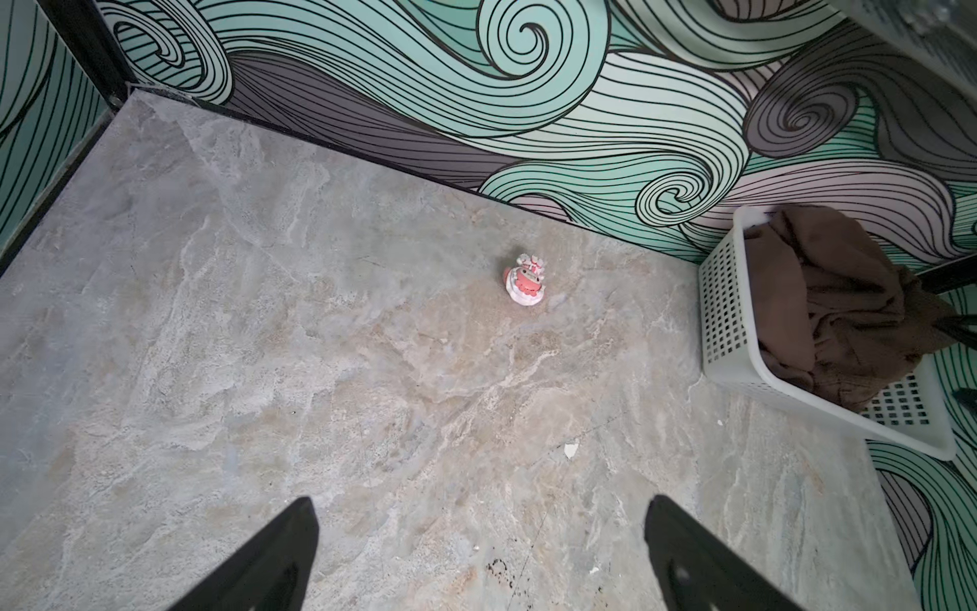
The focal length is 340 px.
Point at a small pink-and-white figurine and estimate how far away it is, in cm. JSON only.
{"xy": [524, 276], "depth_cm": 42.1}
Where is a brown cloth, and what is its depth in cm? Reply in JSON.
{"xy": [846, 314], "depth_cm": 49.7}
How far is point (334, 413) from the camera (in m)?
0.34
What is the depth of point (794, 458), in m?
0.51
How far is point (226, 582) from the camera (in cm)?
6.4
